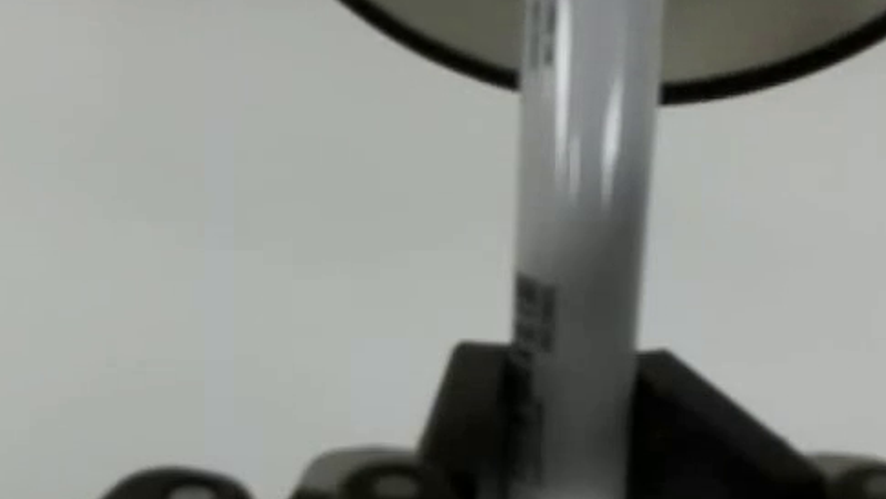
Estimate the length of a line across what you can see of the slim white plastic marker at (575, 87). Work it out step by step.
True span ≈ 1.5 cm
Edges: (522, 85), (659, 92)
Apparent span = √((659 − 522)² + (92 − 85)²) = 137 px
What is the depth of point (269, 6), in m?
0.298
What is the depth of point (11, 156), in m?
0.358
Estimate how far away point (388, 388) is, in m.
0.404
